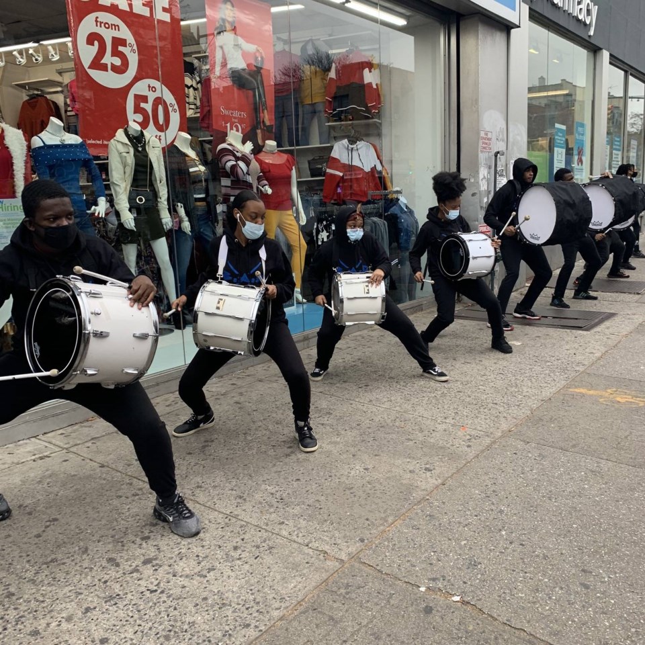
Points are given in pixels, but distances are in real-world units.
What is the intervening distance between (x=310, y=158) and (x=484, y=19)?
359 centimetres

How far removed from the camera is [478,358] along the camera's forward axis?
6391 millimetres

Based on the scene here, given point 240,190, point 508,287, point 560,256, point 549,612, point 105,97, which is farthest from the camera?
point 560,256

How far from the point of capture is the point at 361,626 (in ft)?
8.13

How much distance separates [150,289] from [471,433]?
2.50m

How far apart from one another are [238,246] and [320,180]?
3498 mm

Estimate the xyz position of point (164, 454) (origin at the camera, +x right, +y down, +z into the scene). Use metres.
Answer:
(-0.77, 0.64, 3.10)

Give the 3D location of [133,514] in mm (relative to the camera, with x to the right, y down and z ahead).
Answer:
(-1005, 1019, 3402)

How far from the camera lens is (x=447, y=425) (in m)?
4.60

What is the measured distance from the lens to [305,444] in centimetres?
418

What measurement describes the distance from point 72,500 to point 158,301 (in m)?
2.37

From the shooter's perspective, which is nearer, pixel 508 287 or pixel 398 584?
pixel 398 584

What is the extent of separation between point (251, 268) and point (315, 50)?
4.14 m

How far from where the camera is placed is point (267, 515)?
11.0ft

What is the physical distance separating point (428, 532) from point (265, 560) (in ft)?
2.66

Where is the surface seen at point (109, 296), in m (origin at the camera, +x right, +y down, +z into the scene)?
(-0.96, -0.12, 2.89)

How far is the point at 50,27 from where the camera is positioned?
15.2 feet

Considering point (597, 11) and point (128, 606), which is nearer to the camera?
point (128, 606)

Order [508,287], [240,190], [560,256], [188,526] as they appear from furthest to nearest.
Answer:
1. [560,256]
2. [508,287]
3. [240,190]
4. [188,526]

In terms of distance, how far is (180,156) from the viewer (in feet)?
18.5

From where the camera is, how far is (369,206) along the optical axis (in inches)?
319

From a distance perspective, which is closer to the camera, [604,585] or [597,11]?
[604,585]

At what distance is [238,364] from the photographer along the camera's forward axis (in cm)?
620
